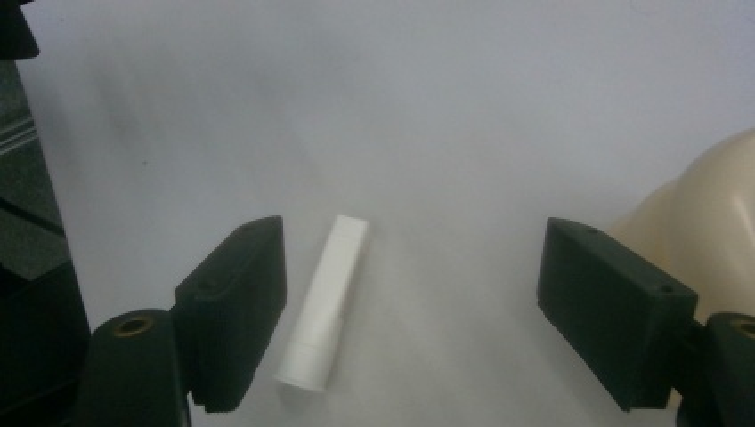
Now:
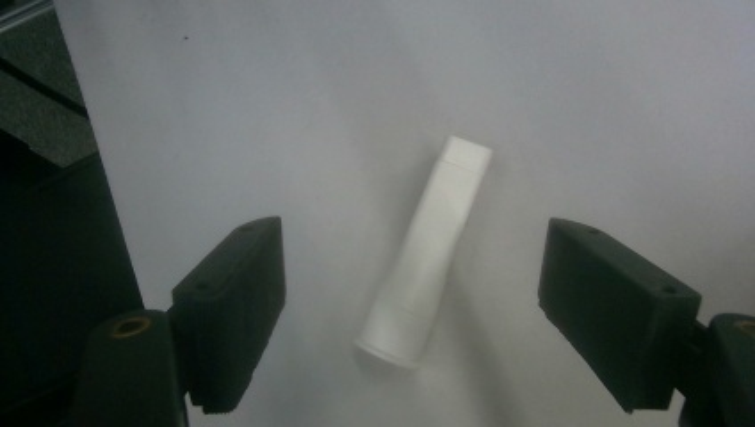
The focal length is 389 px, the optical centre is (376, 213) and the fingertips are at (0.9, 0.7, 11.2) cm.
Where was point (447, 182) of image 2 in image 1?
[337, 248]
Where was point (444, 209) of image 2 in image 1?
[335, 268]
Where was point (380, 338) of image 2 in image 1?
[294, 371]
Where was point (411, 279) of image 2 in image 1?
[313, 322]
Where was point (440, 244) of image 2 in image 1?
[334, 294]
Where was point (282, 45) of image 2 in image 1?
[217, 160]
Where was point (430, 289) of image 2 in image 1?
[329, 328]
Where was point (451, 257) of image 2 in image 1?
[343, 302]
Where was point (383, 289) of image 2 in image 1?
[295, 332]
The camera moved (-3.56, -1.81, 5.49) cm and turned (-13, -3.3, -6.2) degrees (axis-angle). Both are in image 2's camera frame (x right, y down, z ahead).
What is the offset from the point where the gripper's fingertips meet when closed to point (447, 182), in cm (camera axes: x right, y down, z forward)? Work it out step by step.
Same point in image 1: (337, 248)
Lens distortion: small
Without the rotation = (337, 248) rotated by (13, 3.3, 6.2) degrees = (361, 156)
Parallax in x = 361 - 447 = -86 px
Pixels from centre = 361 - 376 = -15 px
Depth = (focal length * move right - pixels from centre * move ahead) / parallax = (389 * (-3.56) - (-15) * 5.49) / (-86) = (-1384.84 - (-82.35)) / (-86) = -1302.49 / (-86) = 15.1 cm
Right of the camera = (x - centre x) * depth / focal length = (447 - 376) * 15.1 / 389 = 2.8 cm
Down from the camera = (y - centre y) * depth / focal length = (182 - 213) * 15.1 / 389 = -1.2 cm
From the fingertips = (right, down, depth) - fingertips = (2.8, -1.2, 15.1) - (0.9, 0.7, 11.2) = (1.9, -1.9, 3.9) cm
Between the fingers? no
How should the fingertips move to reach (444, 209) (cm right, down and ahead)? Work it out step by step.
Same point in image 1: (335, 268)
Lens distortion: small
Without the rotation = (335, 268) rotated by (13, 3.3, 6.2) degrees = (357, 176)
Parallax in x = 357 - 444 = -87 px
Pixels from centre = 357 - 376 = -19 px
Depth = (focal length * move right - pixels from centre * move ahead) / parallax = (389 * (-3.56) - (-19) * 5.49) / (-87) = (-1384.84 - (-104.31)) / (-87) = -1280.53 / (-87) = 14.7 cm
Right of the camera = (x - centre x) * depth / focal length = (444 - 376) * 14.7 / 389 = 2.6 cm
Down from the camera = (y - centre y) * depth / focal length = (209 - 213) * 14.7 / 389 = -0.2 cm
From the fingertips = (right, down, depth) - fingertips = (2.6, -0.2, 14.7) - (0.9, 0.7, 11.2) = (1.7, -0.9, 3.5) cm
Between the fingers? no
